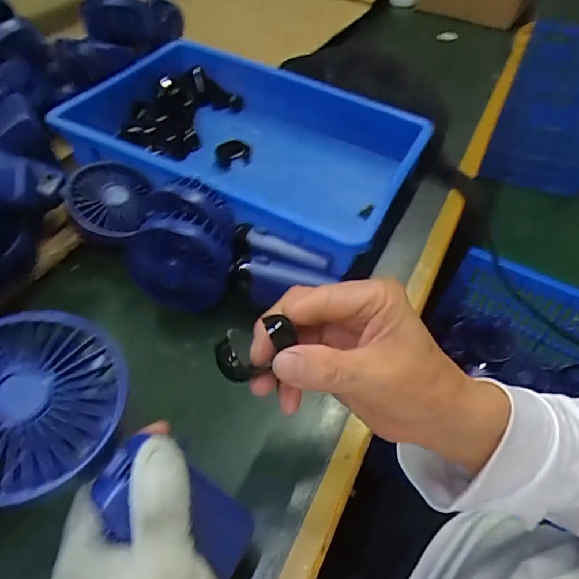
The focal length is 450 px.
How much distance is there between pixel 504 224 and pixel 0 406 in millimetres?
1631

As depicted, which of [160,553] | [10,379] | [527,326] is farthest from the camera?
[527,326]

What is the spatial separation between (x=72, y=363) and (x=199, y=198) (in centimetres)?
20.8

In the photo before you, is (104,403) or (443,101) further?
(443,101)

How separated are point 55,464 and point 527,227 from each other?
164.4cm

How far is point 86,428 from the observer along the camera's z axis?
0.204 metres

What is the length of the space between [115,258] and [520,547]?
0.457 m

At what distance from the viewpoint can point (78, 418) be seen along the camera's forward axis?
8.07 inches

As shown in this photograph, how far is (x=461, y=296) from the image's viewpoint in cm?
101.4

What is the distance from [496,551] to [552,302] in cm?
66.4

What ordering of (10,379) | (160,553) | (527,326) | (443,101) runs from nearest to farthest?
(160,553), (10,379), (527,326), (443,101)

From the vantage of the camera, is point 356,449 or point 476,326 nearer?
point 356,449

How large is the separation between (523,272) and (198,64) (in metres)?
0.722

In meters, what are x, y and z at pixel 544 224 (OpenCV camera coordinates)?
(0.861, -0.221, 1.506)

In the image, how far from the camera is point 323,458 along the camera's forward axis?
1.084ft

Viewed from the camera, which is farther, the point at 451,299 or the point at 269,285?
the point at 451,299

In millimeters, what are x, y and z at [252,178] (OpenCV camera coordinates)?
(-44, -134, 538)

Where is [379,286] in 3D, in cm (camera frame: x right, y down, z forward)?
(5.0, -0.1, 24.4)

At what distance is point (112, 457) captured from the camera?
0.216 m

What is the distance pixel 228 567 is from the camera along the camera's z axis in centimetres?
24.5

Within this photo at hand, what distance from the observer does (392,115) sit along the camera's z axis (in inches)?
21.18

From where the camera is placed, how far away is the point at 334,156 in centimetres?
55.6

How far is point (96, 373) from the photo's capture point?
0.217 metres
